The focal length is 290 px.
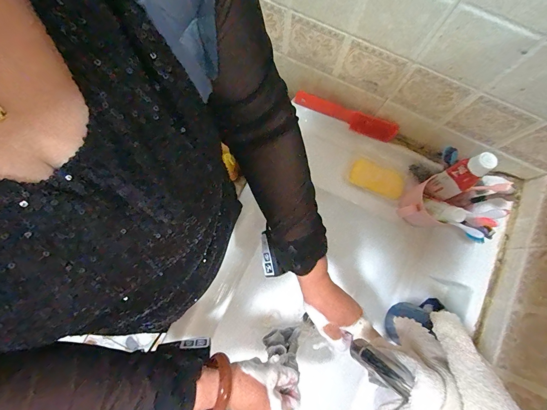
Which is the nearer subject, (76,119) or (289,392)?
(76,119)

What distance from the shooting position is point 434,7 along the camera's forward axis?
1.122 ft

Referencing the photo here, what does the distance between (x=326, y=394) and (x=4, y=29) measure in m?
0.68

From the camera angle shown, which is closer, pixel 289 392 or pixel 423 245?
pixel 289 392

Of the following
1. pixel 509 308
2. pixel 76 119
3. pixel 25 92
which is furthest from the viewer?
pixel 509 308

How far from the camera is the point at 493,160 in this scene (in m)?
0.38

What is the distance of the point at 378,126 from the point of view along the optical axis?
582mm

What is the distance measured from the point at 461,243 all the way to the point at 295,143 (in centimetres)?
38.8

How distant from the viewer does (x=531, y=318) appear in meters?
0.41

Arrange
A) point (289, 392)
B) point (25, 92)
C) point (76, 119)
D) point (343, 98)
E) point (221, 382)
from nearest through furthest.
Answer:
point (25, 92) → point (76, 119) → point (221, 382) → point (289, 392) → point (343, 98)

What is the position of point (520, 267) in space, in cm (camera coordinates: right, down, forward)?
(39.5, 10.0, 46.9)

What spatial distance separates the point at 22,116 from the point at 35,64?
29 mm

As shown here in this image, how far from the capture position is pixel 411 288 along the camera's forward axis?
588 millimetres

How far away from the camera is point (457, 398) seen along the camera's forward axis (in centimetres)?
23.0

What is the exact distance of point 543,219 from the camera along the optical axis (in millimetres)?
466

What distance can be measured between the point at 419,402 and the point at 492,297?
0.35 m

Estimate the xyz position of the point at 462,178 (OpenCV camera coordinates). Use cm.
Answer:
(28.7, -4.1, 44.6)

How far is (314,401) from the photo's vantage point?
57.9 centimetres

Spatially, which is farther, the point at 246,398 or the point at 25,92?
the point at 246,398

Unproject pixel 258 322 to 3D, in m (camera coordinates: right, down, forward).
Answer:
(-0.034, 0.257, 0.640)

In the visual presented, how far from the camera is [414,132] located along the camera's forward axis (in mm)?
556

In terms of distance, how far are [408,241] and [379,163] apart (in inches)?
6.60

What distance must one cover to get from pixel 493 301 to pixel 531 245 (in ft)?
0.36
